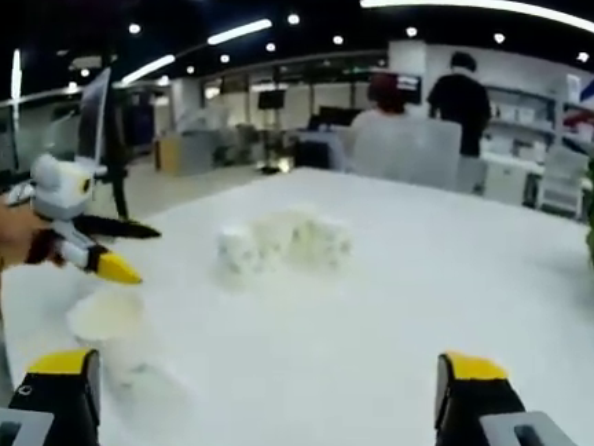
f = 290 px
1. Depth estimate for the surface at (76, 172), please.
269 mm
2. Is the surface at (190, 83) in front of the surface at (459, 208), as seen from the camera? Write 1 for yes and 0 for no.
0
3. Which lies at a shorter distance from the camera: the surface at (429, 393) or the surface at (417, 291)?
The surface at (429, 393)
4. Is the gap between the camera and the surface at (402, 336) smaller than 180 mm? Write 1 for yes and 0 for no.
0
